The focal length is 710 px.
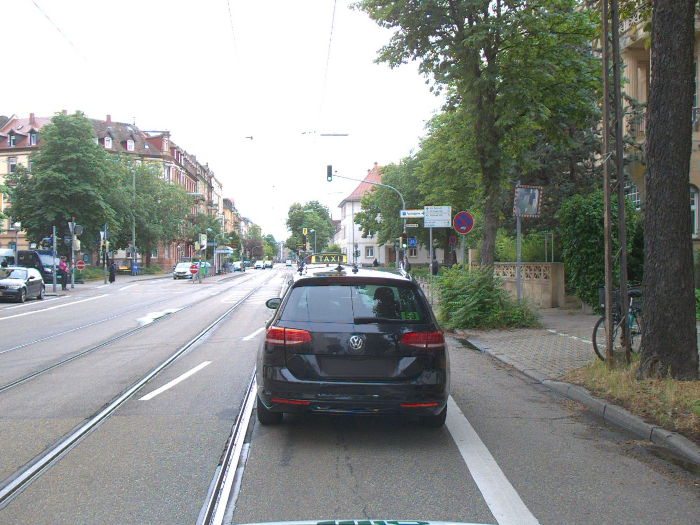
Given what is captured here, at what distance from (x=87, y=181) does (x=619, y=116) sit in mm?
55158

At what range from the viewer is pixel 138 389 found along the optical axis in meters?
8.53

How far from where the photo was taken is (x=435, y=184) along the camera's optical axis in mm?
48077

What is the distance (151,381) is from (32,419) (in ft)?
7.68

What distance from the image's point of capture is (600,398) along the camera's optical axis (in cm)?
807

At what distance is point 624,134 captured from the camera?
9.47m

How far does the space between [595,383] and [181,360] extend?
6.08 meters

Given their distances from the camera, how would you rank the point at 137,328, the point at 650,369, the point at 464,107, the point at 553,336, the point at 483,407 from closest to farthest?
the point at 483,407 < the point at 650,369 < the point at 553,336 < the point at 137,328 < the point at 464,107

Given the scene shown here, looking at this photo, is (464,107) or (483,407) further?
(464,107)

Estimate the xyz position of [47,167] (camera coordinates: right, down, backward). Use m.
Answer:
(-24.48, -7.34, -56.69)

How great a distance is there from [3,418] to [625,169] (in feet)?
26.2

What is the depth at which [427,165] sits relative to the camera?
47.0 meters

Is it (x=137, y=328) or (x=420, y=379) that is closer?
(x=420, y=379)

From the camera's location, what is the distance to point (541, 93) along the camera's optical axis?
15625 millimetres

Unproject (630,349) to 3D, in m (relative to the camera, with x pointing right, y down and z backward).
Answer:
(4.02, 1.19, -10.23)

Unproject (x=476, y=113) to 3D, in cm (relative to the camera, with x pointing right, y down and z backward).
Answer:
(297, -333, -1660)

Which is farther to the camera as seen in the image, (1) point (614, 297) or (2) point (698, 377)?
(1) point (614, 297)

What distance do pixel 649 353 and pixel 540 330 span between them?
7.78 meters

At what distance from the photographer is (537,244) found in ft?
88.1

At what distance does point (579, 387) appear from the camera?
8.59 metres

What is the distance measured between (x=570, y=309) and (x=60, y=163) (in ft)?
158

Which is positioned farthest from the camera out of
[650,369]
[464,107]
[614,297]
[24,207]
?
[24,207]

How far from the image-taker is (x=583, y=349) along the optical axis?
1282cm
